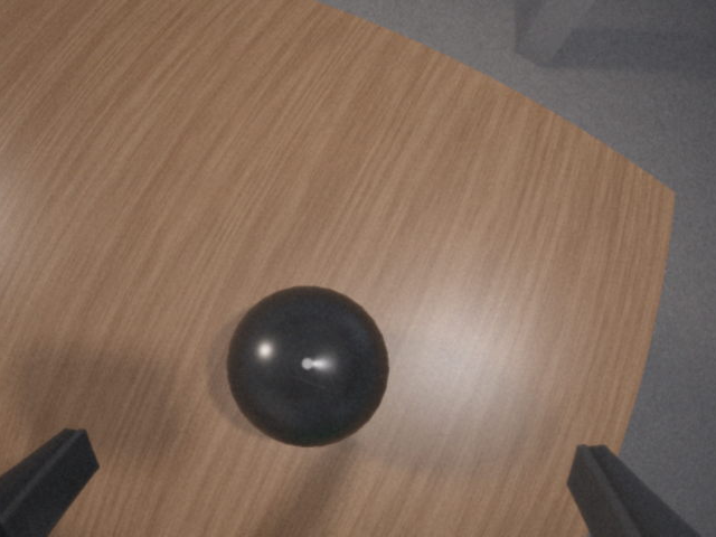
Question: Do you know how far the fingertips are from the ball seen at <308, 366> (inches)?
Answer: 1.8 in

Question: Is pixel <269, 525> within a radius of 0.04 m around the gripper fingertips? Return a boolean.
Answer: false

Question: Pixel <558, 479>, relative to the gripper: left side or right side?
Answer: right

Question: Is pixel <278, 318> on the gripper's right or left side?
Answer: left

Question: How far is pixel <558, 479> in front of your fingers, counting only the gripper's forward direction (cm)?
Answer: 8.2 cm

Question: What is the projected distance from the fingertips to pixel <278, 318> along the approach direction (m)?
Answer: 0.055 m

